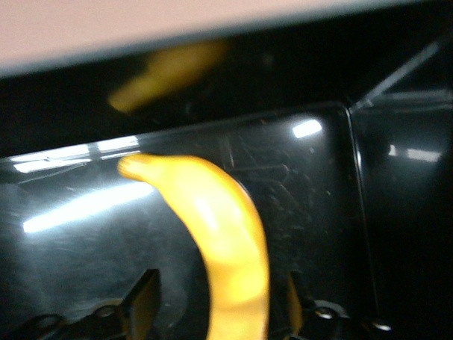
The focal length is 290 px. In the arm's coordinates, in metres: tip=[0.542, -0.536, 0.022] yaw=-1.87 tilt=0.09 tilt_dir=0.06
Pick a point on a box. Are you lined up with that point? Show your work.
Box: at (314, 194)
Spot straight below the gripper: (223, 292)
Error right in the image: about 0.058 m
Error up in the image: about 0.054 m
Image right, in the arm's axes = (cos(yaw), sin(yaw)) = (cos(-1.87), sin(-1.87)) = (-0.295, -0.956)
Image up, in the arm's axes = (-sin(yaw), cos(yaw)) = (0.956, -0.295)
Move = error right * image right + error up * image up = 0.058 * (-0.295, -0.956) + 0.054 * (0.956, -0.295) = (0.035, -0.071) m
Target = tip + move = (0.542, -0.536) + (0.035, -0.071) = (0.577, -0.607) m
Length of the move = sqrt(0.035^2 + (-0.071)^2) = 0.079 m
Lined up (within 0.02 m)? 0.079 >= 0.02, so no
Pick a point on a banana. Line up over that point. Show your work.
Banana: at (225, 239)
Spot straight below the gripper: (223, 292)
Error right in the image: about 0.003 m
Error up in the image: about 0.033 m
Image right, in the arm's axes = (cos(yaw), sin(yaw)) = (cos(-1.87), sin(-1.87)) = (-0.295, -0.956)
Image up, in the arm's axes = (-sin(yaw), cos(yaw)) = (0.956, -0.295)
Move = error right * image right + error up * image up = 0.003 * (-0.295, -0.956) + 0.033 * (0.956, -0.295) = (0.031, -0.013) m
Target = tip + move = (0.542, -0.536) + (0.031, -0.013) = (0.573, -0.549) m
Length of the move = sqrt(0.031^2 + (-0.013)^2) = 0.034 m
Lined up to begin with (within 0.02 m)? 0.034 >= 0.02, so no
